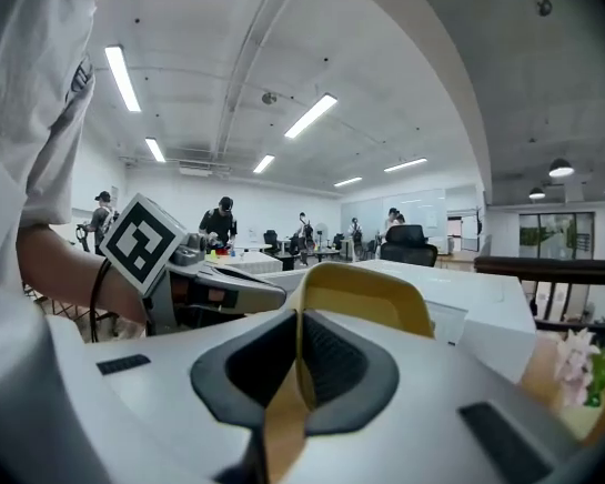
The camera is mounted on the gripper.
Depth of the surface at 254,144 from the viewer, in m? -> Approximately 4.304 m.
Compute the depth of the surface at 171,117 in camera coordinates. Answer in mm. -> Its depth is about 2397 mm.
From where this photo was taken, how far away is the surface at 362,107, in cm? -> Its depth is about 265.6 cm.
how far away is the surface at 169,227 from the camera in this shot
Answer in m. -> Around 0.124 m.
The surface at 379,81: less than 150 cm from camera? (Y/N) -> N
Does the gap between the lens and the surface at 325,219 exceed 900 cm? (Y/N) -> N
